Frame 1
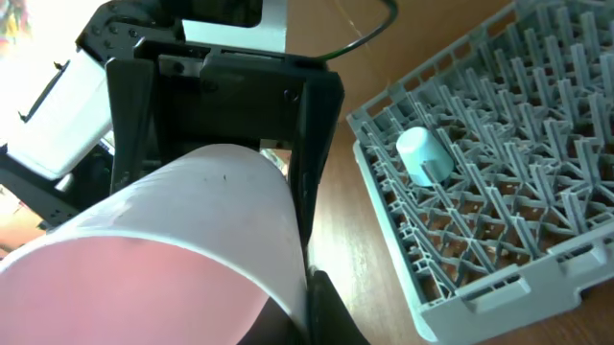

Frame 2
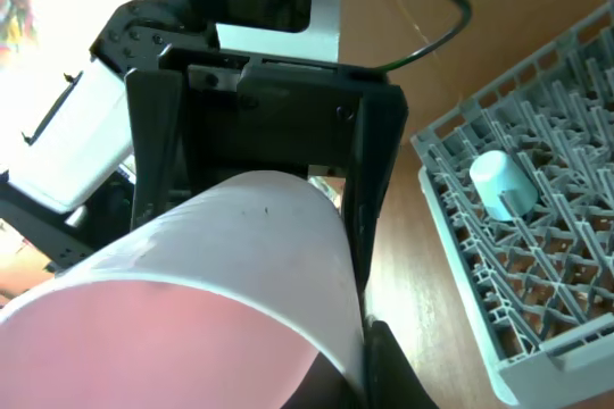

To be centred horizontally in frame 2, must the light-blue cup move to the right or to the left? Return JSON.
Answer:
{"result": "left"}
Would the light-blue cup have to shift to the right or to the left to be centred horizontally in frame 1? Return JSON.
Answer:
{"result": "left"}
